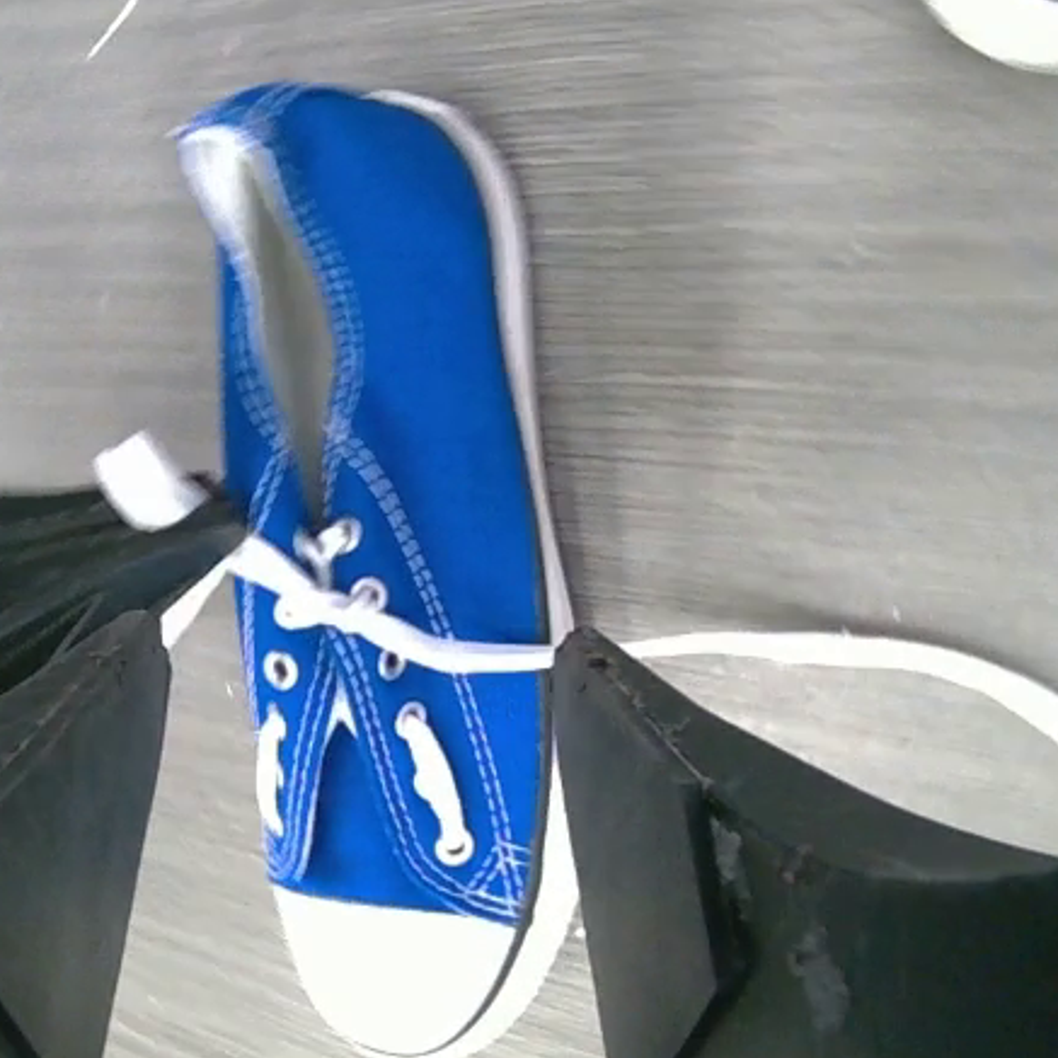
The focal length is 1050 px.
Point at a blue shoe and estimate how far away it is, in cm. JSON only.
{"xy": [352, 187], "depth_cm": 22.5}
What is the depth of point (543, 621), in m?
0.251
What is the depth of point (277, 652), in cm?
25.1
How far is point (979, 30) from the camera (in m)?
0.204
